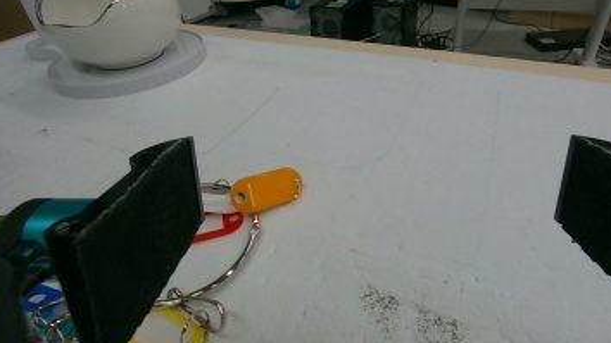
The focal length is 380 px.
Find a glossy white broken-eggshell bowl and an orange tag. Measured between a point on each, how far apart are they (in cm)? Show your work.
Glossy white broken-eggshell bowl: at (107, 14), depth ~ 34.7 cm
Orange tag: at (263, 192), depth ~ 22.8 cm
Gap in the image plane ~ 22.4 cm
Depth gap = 34.7 - 22.8 = 11.9 cm
Straight-line distance = sqrt(gap in the image plane**2 + depth gap**2) = sqrt(22.4**2 + 11.9**2) = 25.4 cm
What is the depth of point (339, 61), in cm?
41.9
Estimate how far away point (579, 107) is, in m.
0.316
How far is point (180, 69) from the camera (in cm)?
40.5
